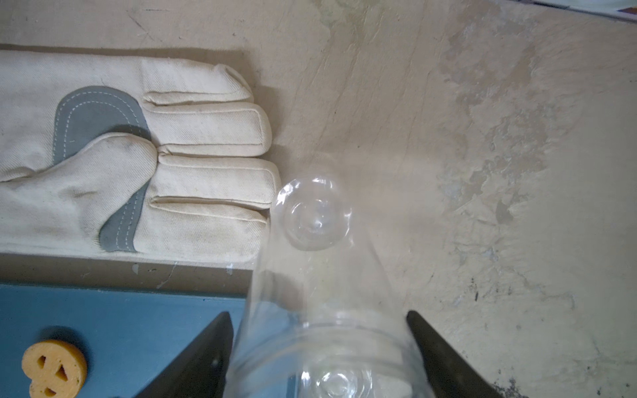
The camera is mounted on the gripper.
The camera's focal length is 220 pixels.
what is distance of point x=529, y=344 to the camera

20.1 cm.

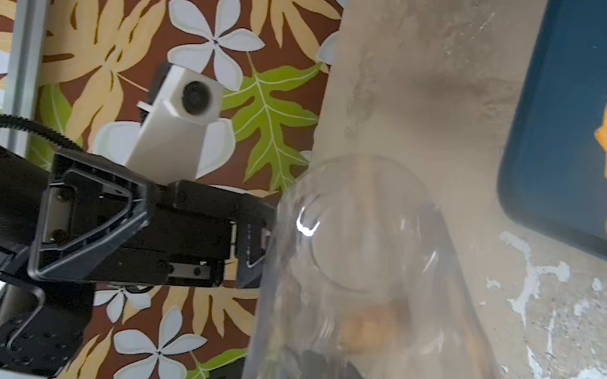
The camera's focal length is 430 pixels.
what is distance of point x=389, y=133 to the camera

53.9 cm.

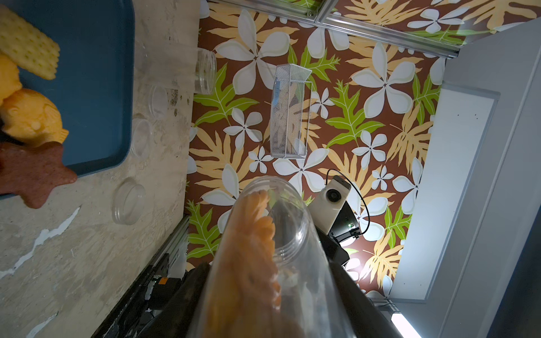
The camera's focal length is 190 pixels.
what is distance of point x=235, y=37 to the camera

66.0 cm.

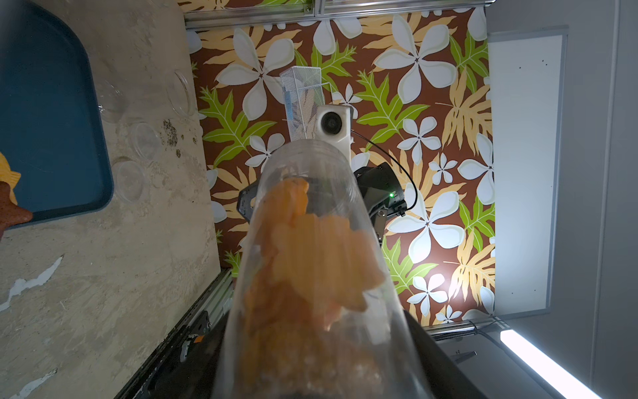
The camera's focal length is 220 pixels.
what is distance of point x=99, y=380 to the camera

28.9 cm.

